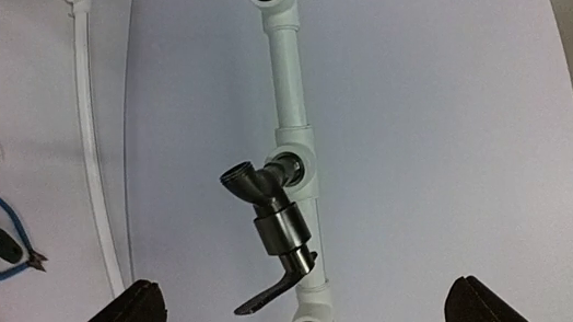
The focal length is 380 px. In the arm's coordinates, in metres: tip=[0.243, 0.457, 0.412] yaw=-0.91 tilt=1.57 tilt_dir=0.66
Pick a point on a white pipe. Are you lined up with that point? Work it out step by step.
White pipe: at (283, 68)
Going straight down, the gripper lands: left of the picture
Gap right in the picture ~ 0.023 m
Gap up in the picture ~ 0.261 m
Picture right, in the arm's axes = (cos(yaw), sin(yaw)) = (cos(-0.91), sin(-0.91)) = (0.614, -0.790)
Picture up, in the arm's axes = (-sin(yaw), cos(yaw)) = (0.790, 0.614)
Move = gap right * picture right + gap up * picture up = 0.023 * (0.614, -0.790) + 0.261 * (0.790, 0.614) = (0.220, 0.142) m
Target = tip + move = (0.243, 0.457) + (0.220, 0.142) = (0.463, 0.599) m
Length of the move = sqrt(0.220**2 + 0.142**2) = 0.262 m
Lined up (within 0.02 m)? 0.262 >= 0.02, so no
